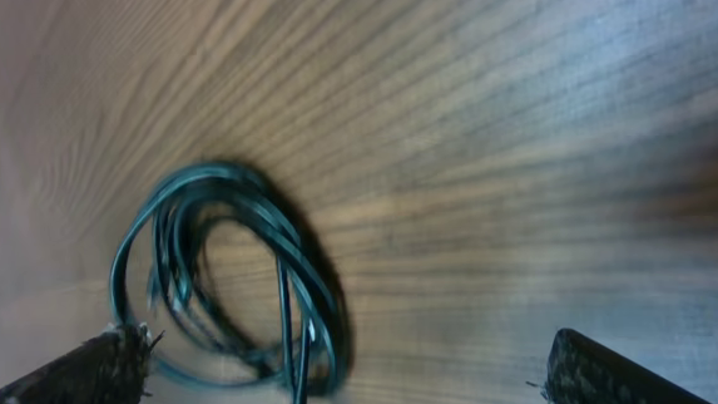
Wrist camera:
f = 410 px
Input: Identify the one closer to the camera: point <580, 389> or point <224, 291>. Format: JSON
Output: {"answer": "point <580, 389>"}
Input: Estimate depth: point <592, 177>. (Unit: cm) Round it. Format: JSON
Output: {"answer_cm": 12}
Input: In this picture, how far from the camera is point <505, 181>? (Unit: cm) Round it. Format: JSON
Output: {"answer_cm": 14}
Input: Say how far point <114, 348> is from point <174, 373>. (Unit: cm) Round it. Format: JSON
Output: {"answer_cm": 29}
